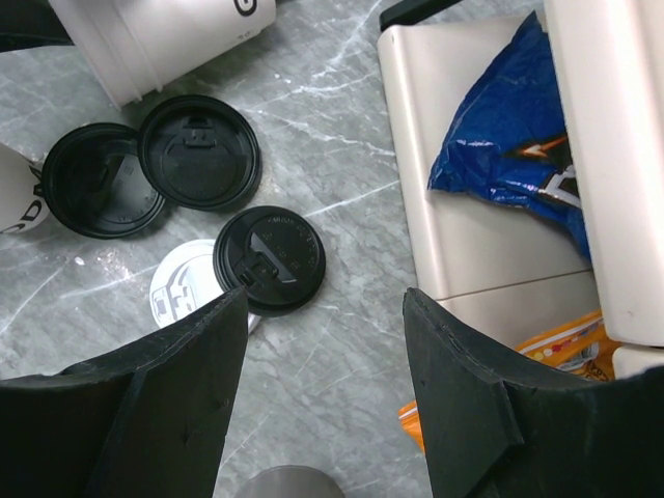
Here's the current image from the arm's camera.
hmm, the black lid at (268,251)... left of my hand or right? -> left
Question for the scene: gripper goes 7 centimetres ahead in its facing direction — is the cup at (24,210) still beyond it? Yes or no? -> Yes
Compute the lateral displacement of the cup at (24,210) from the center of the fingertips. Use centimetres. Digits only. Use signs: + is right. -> -22.6
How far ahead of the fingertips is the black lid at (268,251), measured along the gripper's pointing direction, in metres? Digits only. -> 0.118
